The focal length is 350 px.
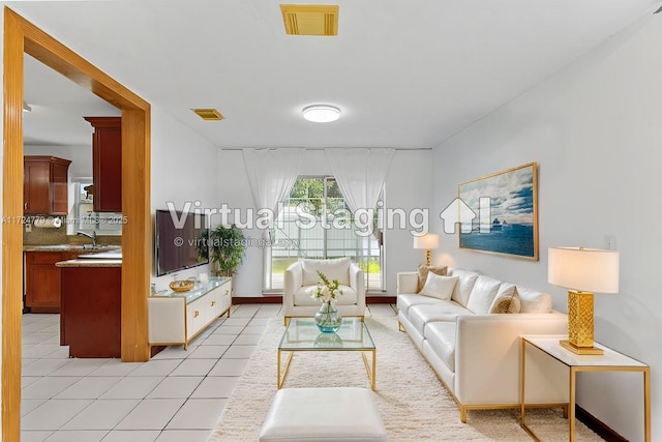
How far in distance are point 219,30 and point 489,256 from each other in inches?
137

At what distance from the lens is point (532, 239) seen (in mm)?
3229

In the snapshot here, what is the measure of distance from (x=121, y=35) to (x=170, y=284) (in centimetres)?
267

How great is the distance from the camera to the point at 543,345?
229 cm

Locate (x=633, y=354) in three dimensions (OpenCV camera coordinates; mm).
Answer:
(1887, 832, 2197)

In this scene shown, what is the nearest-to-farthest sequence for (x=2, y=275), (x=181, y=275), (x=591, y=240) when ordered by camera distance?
(x=2, y=275) → (x=591, y=240) → (x=181, y=275)

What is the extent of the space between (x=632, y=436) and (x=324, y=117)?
142 inches

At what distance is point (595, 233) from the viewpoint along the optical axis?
252 centimetres

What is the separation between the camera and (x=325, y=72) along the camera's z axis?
2957 mm

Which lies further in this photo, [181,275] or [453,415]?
[181,275]

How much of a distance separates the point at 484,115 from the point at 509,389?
3004mm

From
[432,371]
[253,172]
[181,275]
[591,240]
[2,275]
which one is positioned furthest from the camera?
[253,172]

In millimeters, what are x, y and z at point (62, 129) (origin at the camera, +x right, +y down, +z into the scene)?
(-3758, -1274, 4934)

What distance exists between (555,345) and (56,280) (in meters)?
6.36

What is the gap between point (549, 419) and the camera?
2537mm

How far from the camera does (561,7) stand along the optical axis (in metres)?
2.04

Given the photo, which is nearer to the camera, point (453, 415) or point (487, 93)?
point (453, 415)

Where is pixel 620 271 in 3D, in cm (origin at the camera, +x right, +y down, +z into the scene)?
(190, 33, 232)

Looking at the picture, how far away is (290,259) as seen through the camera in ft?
20.3

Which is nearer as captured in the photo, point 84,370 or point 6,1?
point 6,1

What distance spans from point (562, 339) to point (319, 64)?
2.68 m

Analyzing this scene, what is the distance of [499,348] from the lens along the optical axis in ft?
8.11

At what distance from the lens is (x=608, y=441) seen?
2301 millimetres
